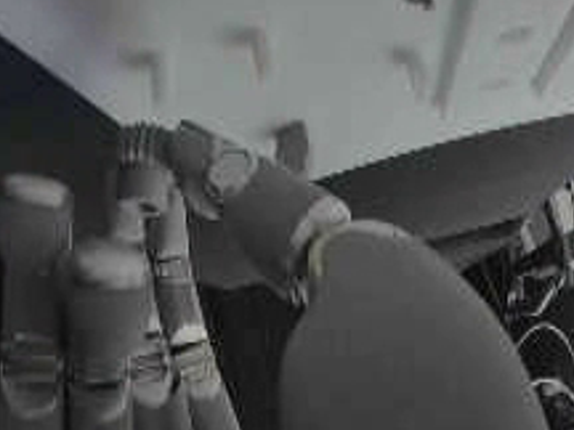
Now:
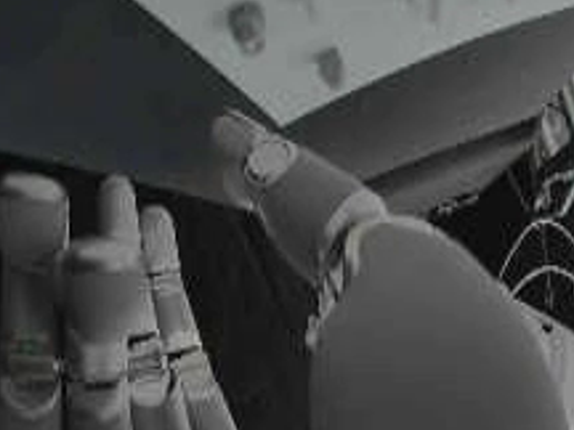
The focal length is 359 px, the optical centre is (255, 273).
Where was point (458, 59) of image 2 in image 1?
[457, 152]
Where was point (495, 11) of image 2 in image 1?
[517, 101]
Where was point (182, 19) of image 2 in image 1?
[62, 58]
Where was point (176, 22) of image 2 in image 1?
[54, 62]
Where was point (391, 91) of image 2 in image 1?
[372, 180]
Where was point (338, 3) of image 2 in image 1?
[309, 60]
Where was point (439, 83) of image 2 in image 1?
[430, 177]
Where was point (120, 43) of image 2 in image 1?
out of view
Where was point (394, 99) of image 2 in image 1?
[374, 189]
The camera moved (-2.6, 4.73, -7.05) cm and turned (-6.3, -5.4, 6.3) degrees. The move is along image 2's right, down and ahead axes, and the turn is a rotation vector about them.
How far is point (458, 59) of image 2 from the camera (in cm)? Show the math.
Match in image 1: (457, 152)
Lens distortion: too large to triangulate
Depth by eye: about 30.4 cm
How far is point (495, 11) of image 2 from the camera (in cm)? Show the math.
Match in image 1: (517, 101)
Lens distortion: too large to triangulate
Depth by eye: about 22.5 cm
